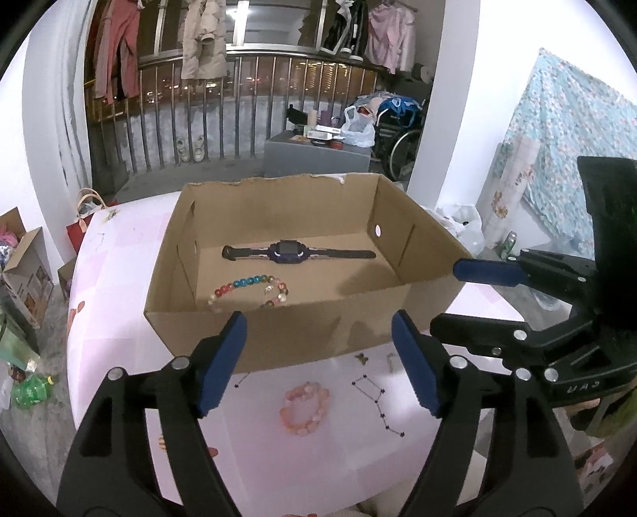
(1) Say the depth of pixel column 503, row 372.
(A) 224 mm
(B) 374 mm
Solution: (A) 224 mm
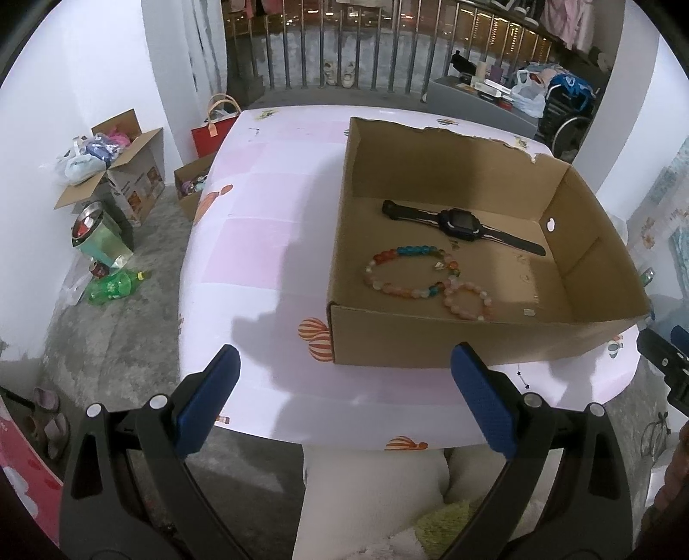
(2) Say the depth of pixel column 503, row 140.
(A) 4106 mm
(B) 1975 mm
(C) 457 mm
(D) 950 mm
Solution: (C) 457 mm
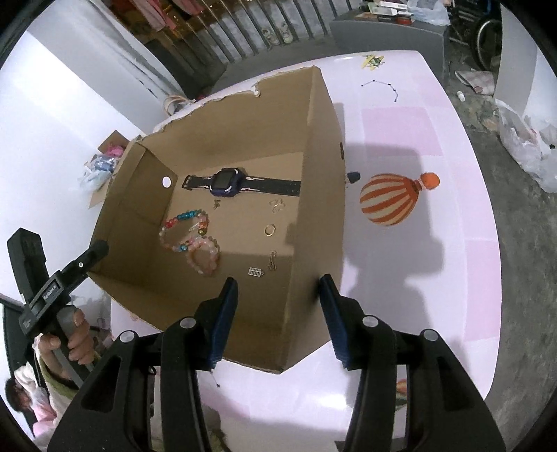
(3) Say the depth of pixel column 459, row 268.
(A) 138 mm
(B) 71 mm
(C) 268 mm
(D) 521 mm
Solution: (A) 138 mm
